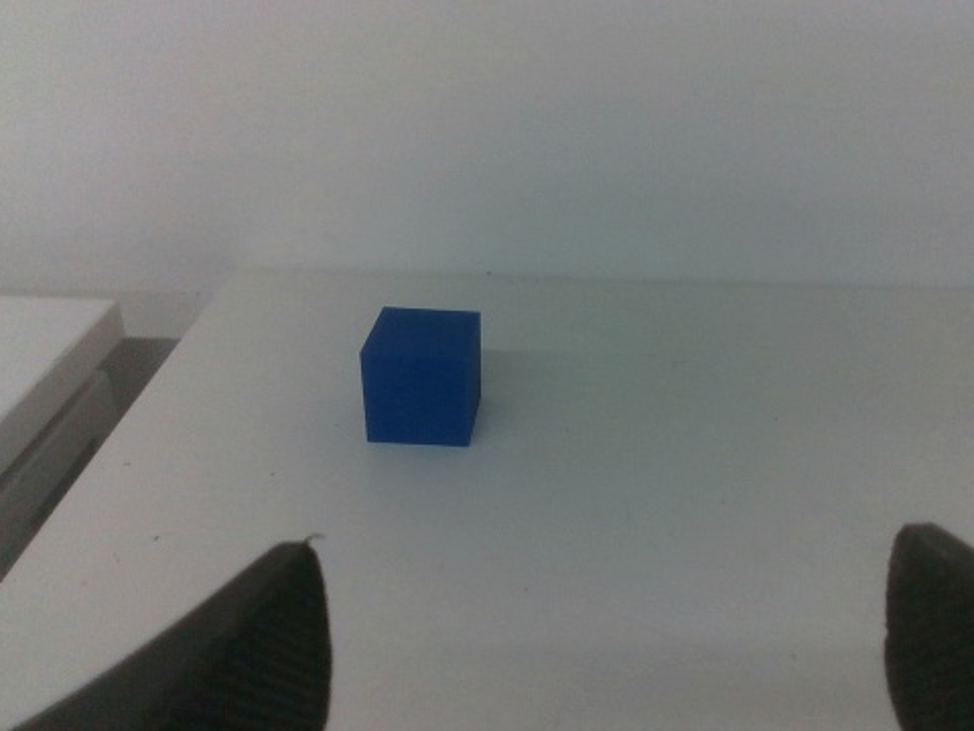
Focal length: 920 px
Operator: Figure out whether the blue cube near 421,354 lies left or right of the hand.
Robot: Left.
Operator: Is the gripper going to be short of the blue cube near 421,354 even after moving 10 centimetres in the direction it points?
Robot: Yes.
